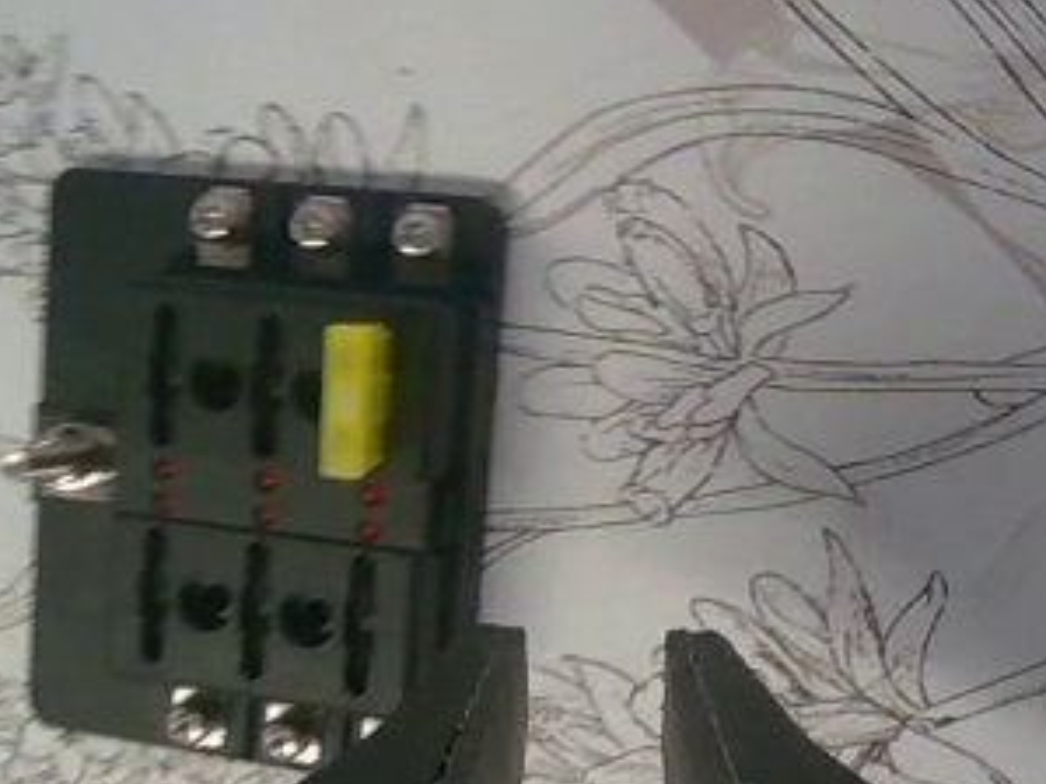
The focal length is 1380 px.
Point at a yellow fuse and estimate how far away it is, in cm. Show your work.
Location: (358, 348)
Endpoints: (355, 323), (355, 477)
Size in pixels = 477 - 323 = 154 px
Real size ≈ 1.9 cm
Depth = focal length × real size / size in pixels = 1380 × 1.9 / 154 = 17.0 cm
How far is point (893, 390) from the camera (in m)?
0.184
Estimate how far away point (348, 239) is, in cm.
19.1
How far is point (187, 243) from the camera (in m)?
0.198
